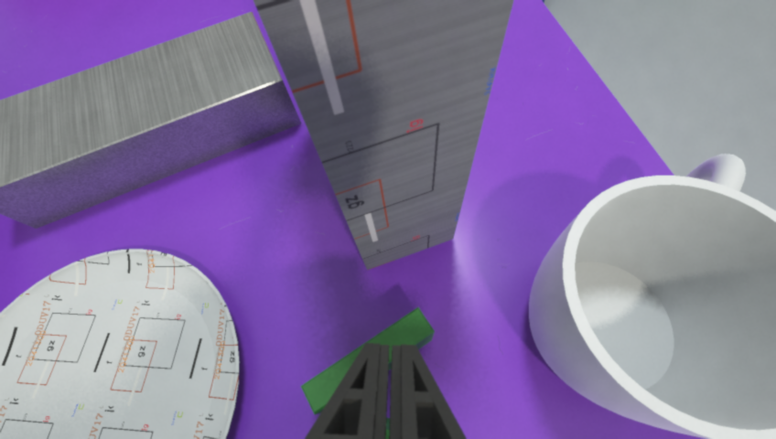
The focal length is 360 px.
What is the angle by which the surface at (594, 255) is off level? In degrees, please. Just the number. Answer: 75
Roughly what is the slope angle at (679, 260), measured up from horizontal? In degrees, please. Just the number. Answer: 82
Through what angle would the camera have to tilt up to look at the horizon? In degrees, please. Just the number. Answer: 65
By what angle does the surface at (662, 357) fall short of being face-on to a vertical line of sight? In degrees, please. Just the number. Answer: 0
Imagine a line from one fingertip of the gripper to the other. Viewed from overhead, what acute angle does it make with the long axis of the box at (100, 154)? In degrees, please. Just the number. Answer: 27
